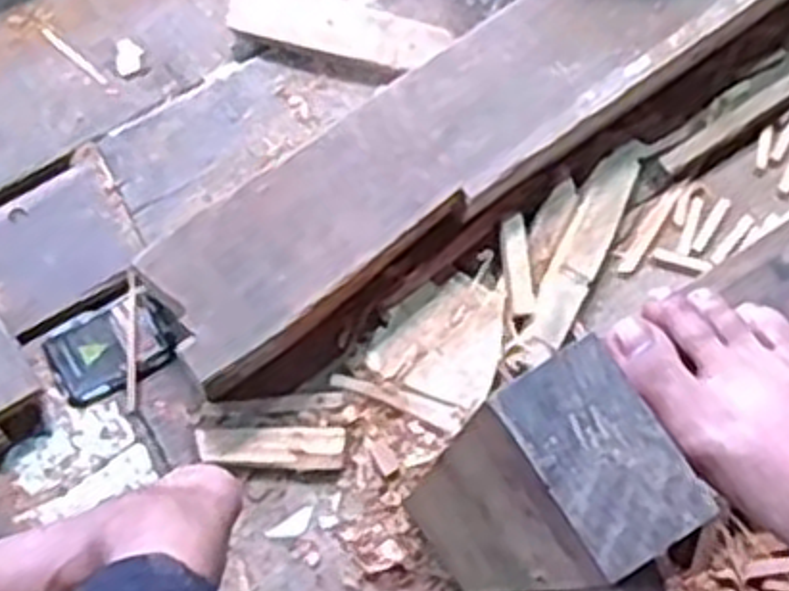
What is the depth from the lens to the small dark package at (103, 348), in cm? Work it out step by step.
Edges: (53, 375), (171, 322)
Real size across the line of sight ≈ 10.8 cm
Size in pixels = √((171 - 53)² + (375 - 322)²) = 129 px
Focal length ≈ 1210 px
Depth = focal length · real size / size in pixels = 1210 · 10.8 / 129 = 101.3 cm
